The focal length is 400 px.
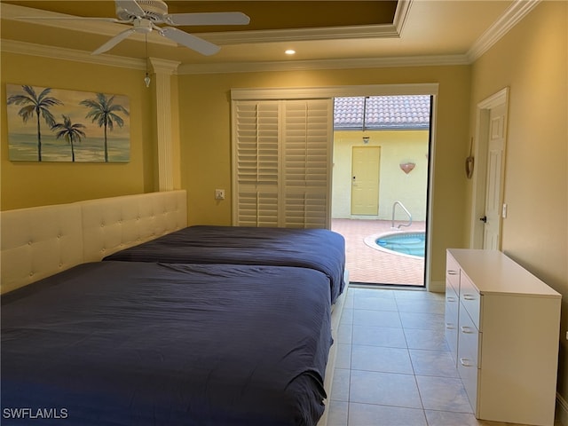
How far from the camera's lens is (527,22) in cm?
280

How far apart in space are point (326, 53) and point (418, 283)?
3.12 meters

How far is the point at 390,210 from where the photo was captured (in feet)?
36.6

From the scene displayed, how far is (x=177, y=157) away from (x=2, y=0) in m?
2.14

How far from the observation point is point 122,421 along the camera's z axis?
1.44m

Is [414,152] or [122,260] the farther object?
[414,152]

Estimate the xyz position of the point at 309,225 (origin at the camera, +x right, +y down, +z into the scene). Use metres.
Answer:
(0.30, 0.15, 4.72)

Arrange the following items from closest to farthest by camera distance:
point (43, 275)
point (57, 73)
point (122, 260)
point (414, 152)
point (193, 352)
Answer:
point (193, 352)
point (43, 275)
point (122, 260)
point (57, 73)
point (414, 152)

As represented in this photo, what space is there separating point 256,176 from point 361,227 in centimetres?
587

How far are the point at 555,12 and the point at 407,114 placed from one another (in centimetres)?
754

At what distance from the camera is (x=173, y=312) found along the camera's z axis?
6.73 ft

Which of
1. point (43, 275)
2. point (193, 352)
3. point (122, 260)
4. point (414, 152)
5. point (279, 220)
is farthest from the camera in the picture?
point (414, 152)

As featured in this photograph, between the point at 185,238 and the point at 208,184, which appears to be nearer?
the point at 185,238

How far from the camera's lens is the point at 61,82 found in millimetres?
3951

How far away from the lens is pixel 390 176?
11.1 m

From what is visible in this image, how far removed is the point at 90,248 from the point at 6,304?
1045mm

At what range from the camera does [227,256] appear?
324cm

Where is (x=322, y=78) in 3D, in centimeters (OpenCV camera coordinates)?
(44, -152, 449)

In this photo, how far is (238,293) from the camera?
2.34m

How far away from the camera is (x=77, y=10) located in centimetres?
359

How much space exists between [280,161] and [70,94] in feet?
7.51

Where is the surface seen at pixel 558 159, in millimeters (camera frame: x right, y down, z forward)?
(1631, -319, 2352)

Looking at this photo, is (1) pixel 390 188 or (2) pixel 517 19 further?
(1) pixel 390 188
